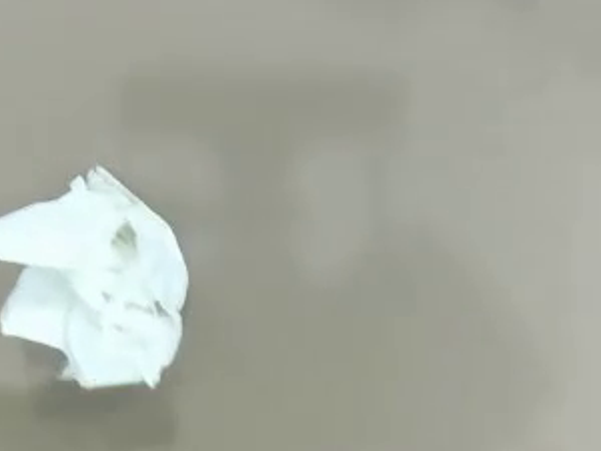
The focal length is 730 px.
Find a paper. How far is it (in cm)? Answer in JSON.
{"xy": [101, 285], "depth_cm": 18.3}
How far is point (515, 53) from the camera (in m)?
0.198
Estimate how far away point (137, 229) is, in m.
0.188
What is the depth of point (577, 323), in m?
0.203
